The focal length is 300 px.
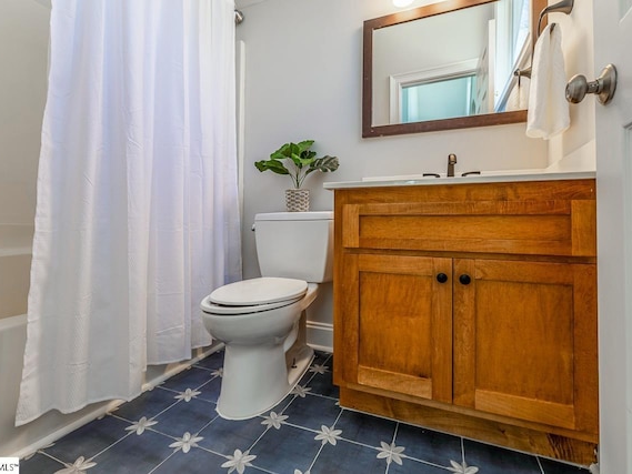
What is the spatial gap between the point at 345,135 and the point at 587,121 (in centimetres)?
101

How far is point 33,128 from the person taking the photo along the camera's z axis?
4.76ft

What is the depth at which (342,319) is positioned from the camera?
1066mm

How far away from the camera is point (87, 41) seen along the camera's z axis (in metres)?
0.97

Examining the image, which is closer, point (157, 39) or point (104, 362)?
point (104, 362)

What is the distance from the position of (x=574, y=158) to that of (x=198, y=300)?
1.61m

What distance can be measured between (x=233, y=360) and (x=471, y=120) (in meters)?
1.46

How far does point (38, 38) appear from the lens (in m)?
1.41

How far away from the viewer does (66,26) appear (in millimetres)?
933

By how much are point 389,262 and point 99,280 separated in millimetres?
976

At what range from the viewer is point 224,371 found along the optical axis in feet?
3.81

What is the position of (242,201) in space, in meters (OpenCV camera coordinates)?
(-0.46, -0.23, 1.91)

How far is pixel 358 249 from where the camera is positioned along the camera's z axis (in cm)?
105

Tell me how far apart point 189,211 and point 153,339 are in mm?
562

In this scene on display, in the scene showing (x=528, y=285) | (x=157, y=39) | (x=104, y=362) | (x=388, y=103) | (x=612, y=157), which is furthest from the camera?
(x=388, y=103)

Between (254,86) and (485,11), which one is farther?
(254,86)

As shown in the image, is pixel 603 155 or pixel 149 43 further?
pixel 149 43

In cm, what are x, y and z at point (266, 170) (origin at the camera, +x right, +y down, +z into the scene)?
(-29, -38, 174)

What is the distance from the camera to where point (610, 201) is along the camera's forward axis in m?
0.47

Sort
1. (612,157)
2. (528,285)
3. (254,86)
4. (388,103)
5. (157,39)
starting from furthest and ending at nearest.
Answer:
(254,86) → (388,103) → (157,39) → (528,285) → (612,157)

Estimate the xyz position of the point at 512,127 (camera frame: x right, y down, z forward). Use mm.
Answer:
(884, -493, 1321)

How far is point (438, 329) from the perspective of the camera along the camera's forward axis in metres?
0.93

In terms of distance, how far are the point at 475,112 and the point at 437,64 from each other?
0.31 metres
